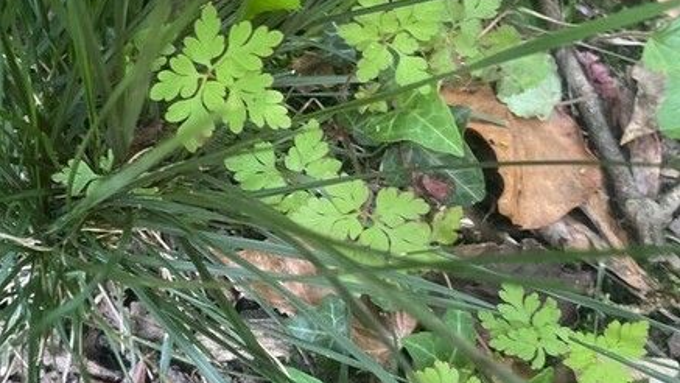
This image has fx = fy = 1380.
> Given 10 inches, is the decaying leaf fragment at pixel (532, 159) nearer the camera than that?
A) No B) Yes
A)
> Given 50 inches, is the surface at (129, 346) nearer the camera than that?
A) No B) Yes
B)
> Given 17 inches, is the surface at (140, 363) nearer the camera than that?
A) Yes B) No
B)
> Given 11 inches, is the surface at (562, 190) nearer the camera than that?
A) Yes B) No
B)
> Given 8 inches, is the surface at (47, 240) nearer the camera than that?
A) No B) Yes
A)
